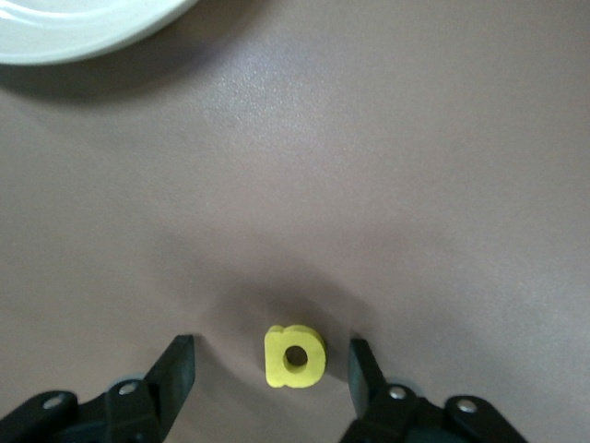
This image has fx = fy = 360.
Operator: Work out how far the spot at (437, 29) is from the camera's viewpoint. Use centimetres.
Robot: 13.9 cm.
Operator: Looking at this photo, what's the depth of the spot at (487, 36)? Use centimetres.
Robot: 13.8 cm.
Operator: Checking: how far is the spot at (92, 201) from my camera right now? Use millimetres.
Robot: 155 mm.
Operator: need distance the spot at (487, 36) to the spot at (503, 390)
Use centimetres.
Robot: 14.4 cm.
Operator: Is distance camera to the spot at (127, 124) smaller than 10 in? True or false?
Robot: True.
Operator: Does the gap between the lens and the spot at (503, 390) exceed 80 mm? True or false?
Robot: True.
